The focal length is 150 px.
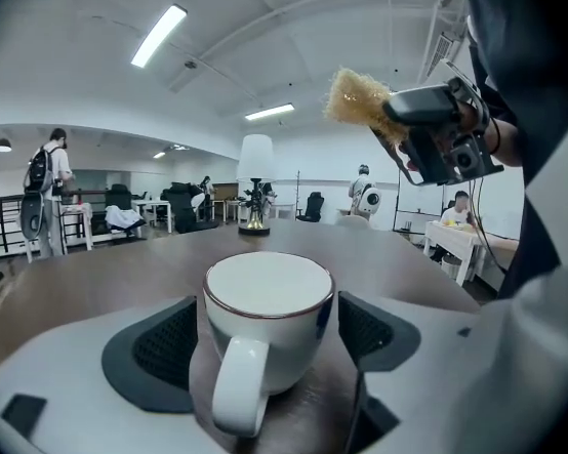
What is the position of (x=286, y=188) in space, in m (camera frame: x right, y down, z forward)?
(0.086, -1.177, 4.592)

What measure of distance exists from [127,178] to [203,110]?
15.020ft

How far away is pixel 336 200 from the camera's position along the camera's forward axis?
4.12 metres

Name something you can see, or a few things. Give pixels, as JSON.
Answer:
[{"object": "cup", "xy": [269, 307]}]

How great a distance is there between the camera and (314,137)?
3967 millimetres

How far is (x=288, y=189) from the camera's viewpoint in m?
4.57

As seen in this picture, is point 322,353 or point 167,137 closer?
point 322,353

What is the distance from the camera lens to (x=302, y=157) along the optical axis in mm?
4195

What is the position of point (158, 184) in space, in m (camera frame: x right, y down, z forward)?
(-5.012, -1.670, 4.950)

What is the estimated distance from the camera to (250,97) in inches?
119.68

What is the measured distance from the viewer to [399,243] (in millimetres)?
575

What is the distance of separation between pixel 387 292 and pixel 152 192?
740.8 centimetres

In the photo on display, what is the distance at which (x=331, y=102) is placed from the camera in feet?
0.40

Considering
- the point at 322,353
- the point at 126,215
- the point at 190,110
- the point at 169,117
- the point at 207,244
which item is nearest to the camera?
the point at 322,353

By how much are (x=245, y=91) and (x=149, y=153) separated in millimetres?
5251

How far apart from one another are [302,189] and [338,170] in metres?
1.13

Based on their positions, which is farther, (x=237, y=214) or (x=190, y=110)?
(x=237, y=214)

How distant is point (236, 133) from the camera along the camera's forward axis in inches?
172.65
